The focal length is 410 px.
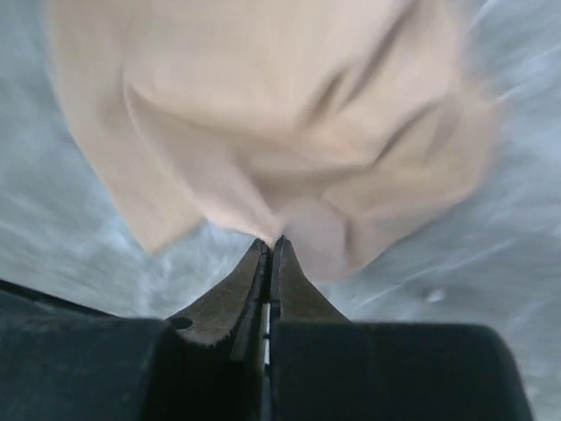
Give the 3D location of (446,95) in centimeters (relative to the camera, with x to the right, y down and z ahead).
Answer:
(9.1, -6.3, 22.0)

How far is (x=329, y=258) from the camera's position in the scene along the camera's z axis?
238 mm

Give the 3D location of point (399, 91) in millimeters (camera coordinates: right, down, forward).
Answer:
(66, -66, 224)

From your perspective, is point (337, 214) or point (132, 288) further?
point (132, 288)

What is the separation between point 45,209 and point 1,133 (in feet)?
0.183

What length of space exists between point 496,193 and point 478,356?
0.224 meters

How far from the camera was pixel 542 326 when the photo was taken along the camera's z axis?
0.236 meters

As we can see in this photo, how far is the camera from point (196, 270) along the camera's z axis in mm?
258

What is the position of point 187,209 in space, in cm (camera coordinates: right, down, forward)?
(-5.7, 0.0, 25.2)

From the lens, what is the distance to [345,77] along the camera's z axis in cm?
22.5

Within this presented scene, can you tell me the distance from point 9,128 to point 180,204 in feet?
0.401

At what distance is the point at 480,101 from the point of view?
220 mm

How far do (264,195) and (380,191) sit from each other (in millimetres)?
67

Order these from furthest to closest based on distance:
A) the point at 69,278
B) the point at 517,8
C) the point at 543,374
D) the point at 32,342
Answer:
the point at 69,278 > the point at 543,374 > the point at 517,8 > the point at 32,342

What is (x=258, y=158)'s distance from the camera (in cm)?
23.9

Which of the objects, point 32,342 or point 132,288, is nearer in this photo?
point 32,342

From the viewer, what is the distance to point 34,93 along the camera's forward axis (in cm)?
25.3

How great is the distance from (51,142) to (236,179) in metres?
0.123

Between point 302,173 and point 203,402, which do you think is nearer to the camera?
point 203,402

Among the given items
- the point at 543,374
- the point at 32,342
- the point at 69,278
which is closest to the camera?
the point at 32,342

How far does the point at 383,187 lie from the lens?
23.4cm

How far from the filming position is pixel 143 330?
0.034m

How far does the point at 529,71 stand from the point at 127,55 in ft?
0.751
